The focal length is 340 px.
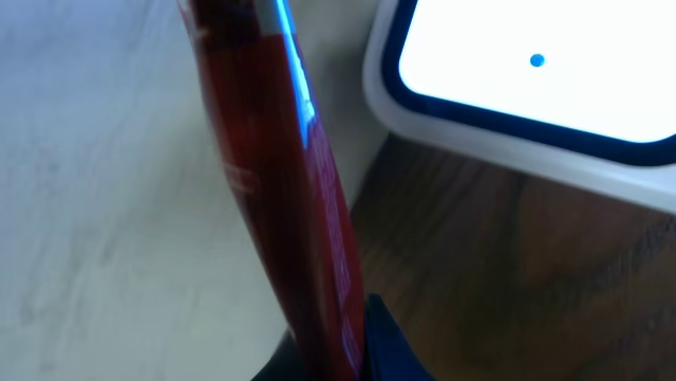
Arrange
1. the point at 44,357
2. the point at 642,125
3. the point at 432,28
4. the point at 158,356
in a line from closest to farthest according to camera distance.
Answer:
the point at 642,125 → the point at 432,28 → the point at 44,357 → the point at 158,356

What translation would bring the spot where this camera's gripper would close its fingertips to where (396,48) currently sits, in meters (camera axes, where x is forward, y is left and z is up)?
(0.013, -0.019, 0.079)

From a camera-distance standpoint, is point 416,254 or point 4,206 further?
point 416,254

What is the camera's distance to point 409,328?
0.195 m

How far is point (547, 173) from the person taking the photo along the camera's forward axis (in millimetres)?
93

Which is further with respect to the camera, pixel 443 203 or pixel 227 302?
pixel 227 302

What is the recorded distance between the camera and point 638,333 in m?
0.130

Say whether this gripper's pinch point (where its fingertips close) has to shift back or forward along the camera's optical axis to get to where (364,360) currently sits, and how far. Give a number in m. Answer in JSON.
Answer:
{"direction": "back", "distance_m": 0.025}

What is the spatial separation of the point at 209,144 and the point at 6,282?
0.093m

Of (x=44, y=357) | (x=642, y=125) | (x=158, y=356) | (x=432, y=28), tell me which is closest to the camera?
(x=642, y=125)

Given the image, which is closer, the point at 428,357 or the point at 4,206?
the point at 4,206

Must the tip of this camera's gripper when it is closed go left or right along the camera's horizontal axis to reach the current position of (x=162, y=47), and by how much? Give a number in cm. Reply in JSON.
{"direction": "left", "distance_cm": 6.3}

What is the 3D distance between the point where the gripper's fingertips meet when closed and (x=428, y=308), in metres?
0.110

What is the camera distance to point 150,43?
0.120 metres

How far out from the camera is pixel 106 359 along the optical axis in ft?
0.593

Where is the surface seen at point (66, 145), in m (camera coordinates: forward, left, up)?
(0.120, 0.097, 0.016)

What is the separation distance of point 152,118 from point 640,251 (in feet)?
0.643

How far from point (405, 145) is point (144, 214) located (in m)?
0.144

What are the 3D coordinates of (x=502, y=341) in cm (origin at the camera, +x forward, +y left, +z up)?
(16.1, -7.7, -7.1)

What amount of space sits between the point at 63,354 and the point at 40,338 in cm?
1.7

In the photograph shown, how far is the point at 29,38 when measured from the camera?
101 mm

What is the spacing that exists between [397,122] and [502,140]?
0.102 ft

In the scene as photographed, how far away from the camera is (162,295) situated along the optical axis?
180mm

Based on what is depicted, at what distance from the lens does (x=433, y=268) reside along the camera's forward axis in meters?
0.189

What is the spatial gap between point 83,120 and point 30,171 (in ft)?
0.084

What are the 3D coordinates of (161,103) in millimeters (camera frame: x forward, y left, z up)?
(131, 69, 34)

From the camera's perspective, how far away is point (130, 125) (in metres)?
0.129
